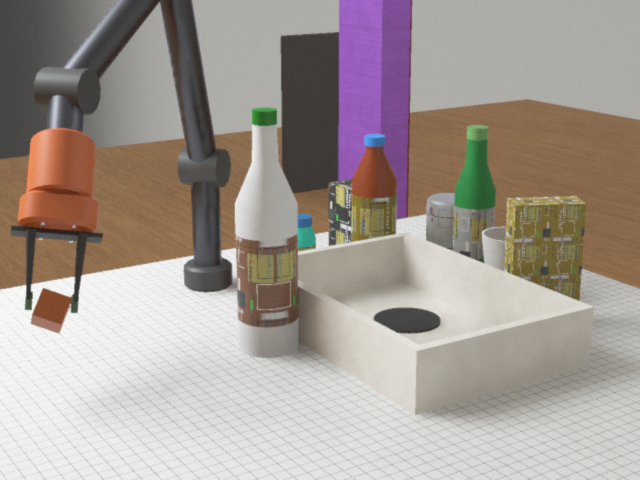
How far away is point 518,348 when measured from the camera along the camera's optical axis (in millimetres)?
1209

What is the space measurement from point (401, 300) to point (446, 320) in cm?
9.7

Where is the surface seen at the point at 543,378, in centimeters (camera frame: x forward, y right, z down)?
(124.3, 26.2, 16.2)

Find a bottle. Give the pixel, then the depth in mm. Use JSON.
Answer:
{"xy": [266, 249], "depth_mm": 1267}

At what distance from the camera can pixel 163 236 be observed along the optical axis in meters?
4.24

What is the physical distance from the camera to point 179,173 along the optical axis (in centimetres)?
151.0

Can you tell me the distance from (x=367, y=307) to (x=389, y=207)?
175mm

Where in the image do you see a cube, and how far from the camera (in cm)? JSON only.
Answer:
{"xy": [51, 310], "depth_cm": 115.4}

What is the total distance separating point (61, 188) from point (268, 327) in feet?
0.98

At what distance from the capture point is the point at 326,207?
4.67 metres

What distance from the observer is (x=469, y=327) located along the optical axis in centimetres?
139.5

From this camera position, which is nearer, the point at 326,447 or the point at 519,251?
the point at 326,447

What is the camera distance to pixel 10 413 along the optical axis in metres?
1.16

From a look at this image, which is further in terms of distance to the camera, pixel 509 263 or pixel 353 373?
pixel 509 263

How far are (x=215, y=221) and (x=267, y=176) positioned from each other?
0.952ft

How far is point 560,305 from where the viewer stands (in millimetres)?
1290

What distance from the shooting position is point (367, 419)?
1.14 meters

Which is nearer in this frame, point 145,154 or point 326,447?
point 326,447

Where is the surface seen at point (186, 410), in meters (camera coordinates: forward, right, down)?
(1.164, -0.146, 0.187)
